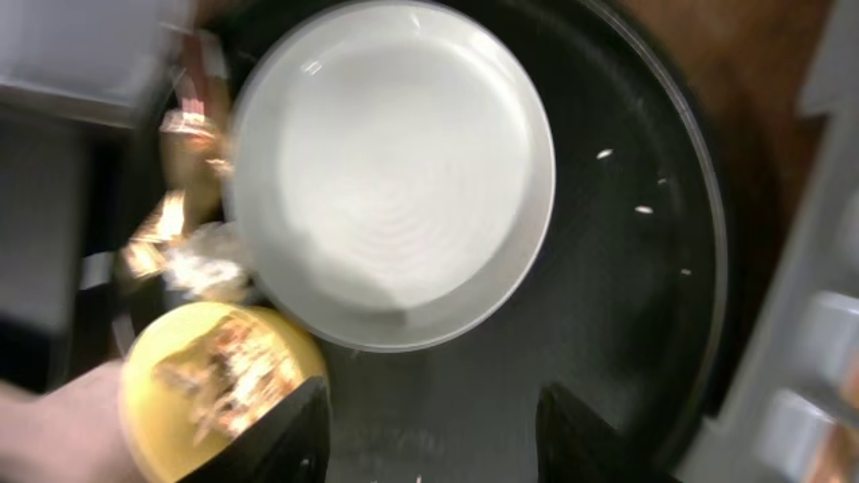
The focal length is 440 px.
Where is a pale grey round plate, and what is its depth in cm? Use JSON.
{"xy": [392, 187], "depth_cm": 25.8}
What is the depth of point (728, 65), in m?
0.216
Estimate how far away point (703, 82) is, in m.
0.218
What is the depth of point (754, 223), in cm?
21.4
